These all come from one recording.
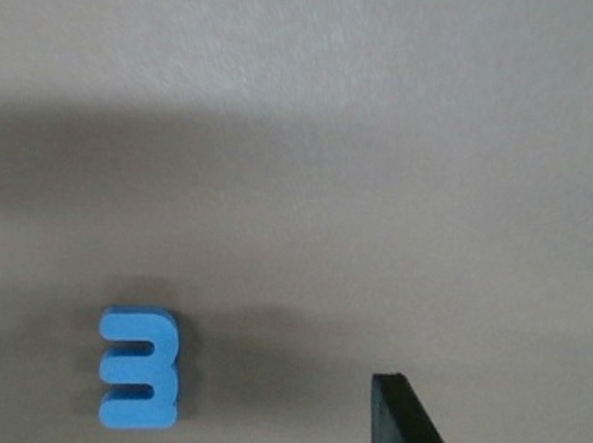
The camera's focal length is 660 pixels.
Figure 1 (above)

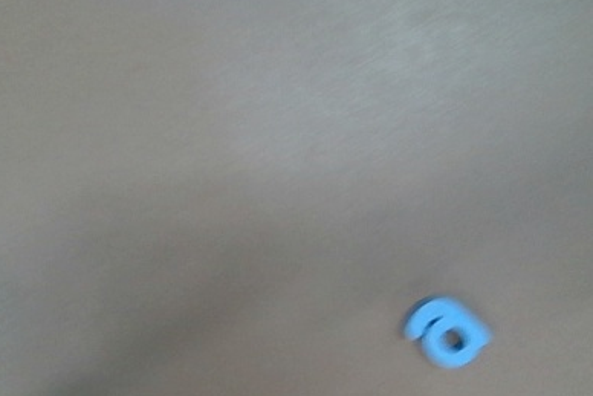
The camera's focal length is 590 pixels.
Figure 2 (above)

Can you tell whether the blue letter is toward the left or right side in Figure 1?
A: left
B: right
A
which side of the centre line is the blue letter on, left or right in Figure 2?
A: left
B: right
B
